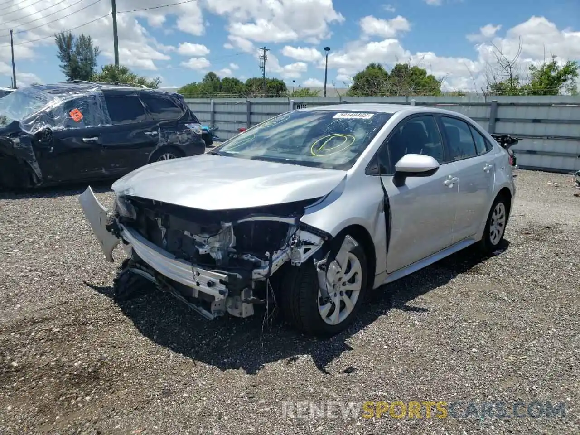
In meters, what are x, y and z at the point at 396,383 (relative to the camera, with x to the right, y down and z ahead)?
(0.65, 1.02, 2.88)

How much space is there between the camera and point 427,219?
4.08 metres

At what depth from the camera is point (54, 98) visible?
7832mm

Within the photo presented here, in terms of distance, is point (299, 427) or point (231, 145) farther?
point (231, 145)

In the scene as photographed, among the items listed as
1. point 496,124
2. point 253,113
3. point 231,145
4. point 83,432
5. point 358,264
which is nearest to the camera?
point 83,432

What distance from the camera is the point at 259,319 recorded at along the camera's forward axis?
3.60 m

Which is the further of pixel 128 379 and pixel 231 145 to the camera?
pixel 231 145

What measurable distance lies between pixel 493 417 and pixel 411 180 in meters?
1.92

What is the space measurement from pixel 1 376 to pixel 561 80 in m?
23.9

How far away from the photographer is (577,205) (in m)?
8.70

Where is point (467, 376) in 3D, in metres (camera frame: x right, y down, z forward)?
(1.13, 1.01, 2.99)

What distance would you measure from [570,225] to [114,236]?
6.42 metres

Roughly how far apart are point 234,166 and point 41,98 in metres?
5.84

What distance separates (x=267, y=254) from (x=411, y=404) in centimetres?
122

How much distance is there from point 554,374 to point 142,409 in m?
2.58

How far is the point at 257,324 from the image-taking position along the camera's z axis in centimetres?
353

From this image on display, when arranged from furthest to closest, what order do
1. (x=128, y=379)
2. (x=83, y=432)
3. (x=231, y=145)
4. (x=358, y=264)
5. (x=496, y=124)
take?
(x=496, y=124) > (x=231, y=145) > (x=358, y=264) > (x=128, y=379) > (x=83, y=432)

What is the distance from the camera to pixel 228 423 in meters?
2.48

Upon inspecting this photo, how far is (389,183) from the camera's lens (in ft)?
12.1

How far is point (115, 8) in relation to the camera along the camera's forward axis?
27609mm

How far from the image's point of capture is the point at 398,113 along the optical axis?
412cm

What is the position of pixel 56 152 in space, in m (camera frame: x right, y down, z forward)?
(-3.72, -1.04, 7.47)
